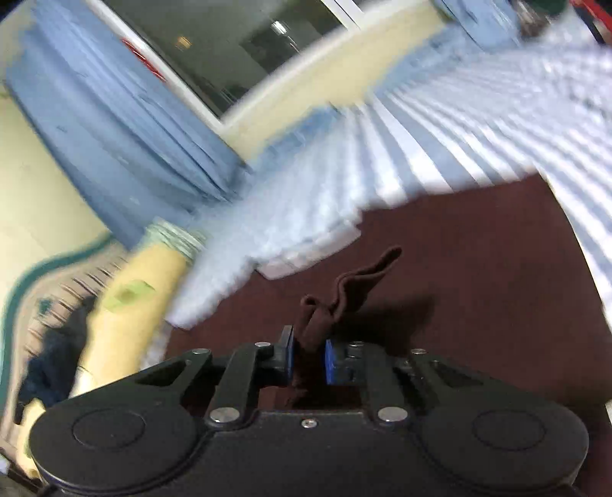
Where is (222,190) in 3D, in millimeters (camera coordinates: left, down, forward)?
(381, -316, 1168)

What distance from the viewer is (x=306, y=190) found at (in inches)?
25.30

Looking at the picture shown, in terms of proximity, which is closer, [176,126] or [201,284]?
[201,284]

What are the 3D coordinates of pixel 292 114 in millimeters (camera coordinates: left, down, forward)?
(79, -652, 1125)

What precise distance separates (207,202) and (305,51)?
871 mm

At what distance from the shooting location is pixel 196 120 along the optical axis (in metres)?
1.068

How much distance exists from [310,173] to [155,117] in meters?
0.802

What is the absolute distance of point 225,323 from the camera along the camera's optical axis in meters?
0.431

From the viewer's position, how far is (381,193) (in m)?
0.410

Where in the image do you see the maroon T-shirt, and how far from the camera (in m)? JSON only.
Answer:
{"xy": [478, 268], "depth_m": 0.205}

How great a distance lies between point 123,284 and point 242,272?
1.483 feet

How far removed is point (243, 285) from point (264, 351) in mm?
395

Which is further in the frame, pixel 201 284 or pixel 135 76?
pixel 135 76

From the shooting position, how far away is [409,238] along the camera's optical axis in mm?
293

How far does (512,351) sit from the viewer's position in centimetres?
14.2

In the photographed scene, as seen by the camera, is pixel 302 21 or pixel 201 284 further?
pixel 302 21

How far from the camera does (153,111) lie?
94.9 centimetres

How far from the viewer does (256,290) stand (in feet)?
1.454
